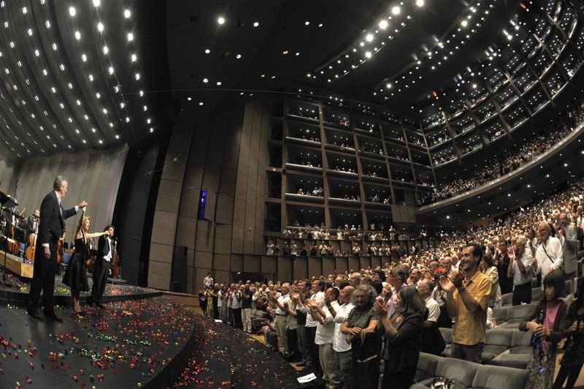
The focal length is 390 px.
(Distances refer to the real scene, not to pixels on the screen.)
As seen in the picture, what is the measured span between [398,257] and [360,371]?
62.0 feet

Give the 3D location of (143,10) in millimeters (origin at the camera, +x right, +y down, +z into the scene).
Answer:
(-3946, -4877, 10336)

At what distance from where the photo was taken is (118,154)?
15.5 metres

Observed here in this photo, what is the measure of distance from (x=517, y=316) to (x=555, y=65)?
22.1 meters

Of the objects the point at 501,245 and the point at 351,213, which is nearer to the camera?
the point at 501,245

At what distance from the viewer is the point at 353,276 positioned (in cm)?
525

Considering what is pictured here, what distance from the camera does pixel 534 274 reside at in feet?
18.0

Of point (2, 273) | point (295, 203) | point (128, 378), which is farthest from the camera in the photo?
point (295, 203)

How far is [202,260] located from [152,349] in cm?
1361

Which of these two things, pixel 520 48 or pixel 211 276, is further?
pixel 520 48

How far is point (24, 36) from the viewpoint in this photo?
8.88 metres

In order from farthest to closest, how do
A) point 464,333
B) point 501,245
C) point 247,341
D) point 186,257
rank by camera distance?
point 186,257 > point 247,341 > point 501,245 > point 464,333

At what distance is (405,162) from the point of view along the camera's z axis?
27734mm

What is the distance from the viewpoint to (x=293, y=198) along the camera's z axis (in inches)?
856

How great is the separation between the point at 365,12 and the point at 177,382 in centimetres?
1541

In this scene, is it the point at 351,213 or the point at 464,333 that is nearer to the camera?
the point at 464,333

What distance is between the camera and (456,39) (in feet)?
73.2

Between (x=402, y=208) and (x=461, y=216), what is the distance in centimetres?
432

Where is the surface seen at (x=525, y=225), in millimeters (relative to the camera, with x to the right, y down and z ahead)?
(6670, 885, 11094)

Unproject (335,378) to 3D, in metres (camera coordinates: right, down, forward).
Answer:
(0.49, 2.09, 4.42)

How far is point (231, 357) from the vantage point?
16.7ft

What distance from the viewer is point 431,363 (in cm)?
341

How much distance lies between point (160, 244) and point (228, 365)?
483 inches
